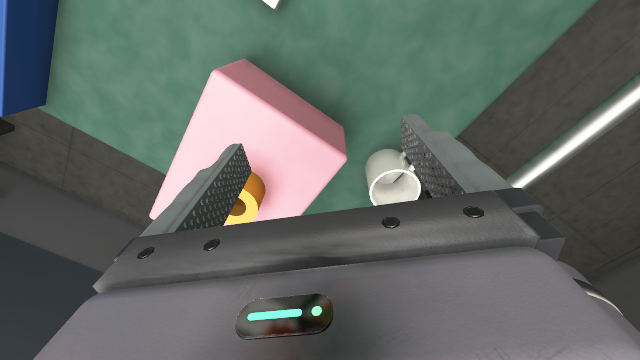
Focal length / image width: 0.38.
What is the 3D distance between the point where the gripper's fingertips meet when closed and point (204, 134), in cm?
25.5

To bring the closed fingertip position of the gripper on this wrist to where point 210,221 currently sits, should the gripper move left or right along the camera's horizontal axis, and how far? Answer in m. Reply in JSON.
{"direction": "left", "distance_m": 0.056}

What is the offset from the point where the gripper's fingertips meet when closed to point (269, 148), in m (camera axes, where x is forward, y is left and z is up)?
(0.196, 0.075, 0.022)

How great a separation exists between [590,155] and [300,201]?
1.612 m

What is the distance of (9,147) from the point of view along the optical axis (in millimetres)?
1375

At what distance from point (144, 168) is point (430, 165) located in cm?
163.3

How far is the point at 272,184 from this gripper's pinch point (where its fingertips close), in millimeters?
242

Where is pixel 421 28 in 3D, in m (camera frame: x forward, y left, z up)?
(0.416, -0.163, 0.243)

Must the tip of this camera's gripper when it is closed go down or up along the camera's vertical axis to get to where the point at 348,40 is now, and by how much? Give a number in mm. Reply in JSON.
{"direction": "up", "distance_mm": 206}

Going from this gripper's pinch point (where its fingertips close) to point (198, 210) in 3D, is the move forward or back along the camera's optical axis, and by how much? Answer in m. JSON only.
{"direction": "back", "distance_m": 0.063}

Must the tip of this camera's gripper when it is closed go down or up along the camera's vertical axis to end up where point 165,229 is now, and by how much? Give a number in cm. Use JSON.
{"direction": "down", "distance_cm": 4.4}

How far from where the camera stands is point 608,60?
1063 mm

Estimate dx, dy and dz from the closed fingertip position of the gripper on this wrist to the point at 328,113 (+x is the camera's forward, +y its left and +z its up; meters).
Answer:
(0.307, -0.015, 0.101)

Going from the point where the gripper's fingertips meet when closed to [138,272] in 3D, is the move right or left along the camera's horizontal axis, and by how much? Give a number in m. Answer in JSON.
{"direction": "left", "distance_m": 0.050}

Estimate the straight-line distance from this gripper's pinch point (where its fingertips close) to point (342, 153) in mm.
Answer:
204

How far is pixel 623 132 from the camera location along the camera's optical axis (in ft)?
3.974

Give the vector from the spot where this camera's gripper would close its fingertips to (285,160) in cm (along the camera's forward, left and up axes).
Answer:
(20.5, 5.3, 0.5)

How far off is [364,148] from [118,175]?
1515 mm

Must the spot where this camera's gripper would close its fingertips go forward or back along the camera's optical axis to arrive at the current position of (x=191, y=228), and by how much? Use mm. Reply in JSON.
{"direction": "back", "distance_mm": 70}

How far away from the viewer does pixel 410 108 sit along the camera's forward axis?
48.1 centimetres
